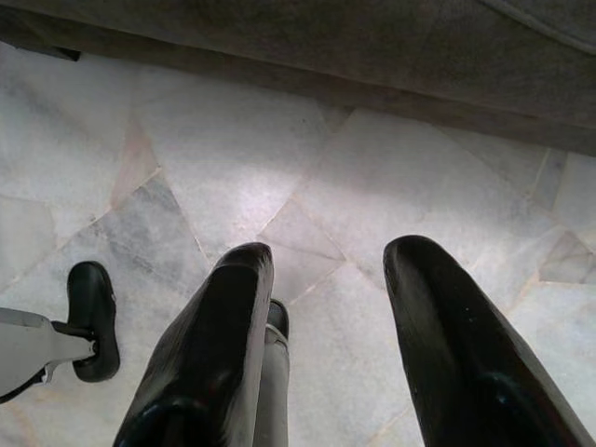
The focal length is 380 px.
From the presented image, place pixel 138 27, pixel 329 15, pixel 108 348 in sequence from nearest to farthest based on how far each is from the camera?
pixel 329 15
pixel 138 27
pixel 108 348

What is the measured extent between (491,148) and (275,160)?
0.367 meters

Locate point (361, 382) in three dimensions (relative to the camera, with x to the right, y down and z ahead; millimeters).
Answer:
(103, 268, 597)

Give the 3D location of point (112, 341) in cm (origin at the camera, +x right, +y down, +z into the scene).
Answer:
(-29.1, 19.8, 58.4)

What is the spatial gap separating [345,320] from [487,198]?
31.2cm

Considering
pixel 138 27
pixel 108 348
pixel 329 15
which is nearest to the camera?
pixel 329 15

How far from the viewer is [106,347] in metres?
0.572

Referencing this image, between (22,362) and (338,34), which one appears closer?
(338,34)

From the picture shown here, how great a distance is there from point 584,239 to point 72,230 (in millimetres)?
856

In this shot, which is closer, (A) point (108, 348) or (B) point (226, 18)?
(B) point (226, 18)

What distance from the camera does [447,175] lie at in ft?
2.057

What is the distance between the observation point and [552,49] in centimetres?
30.4

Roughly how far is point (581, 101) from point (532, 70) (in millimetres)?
74

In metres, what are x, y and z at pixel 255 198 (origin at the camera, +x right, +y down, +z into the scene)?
(-0.070, -0.028, 0.626)

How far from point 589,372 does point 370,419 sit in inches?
14.39

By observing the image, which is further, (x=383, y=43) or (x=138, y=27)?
(x=138, y=27)

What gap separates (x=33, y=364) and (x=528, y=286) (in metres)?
0.711

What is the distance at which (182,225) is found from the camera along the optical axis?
0.620m

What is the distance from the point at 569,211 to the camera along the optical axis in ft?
2.053

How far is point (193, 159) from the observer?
0.631 m

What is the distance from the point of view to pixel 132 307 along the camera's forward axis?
1.992 feet

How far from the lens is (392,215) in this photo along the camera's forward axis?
621 millimetres

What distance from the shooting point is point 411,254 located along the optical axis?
0.287 feet
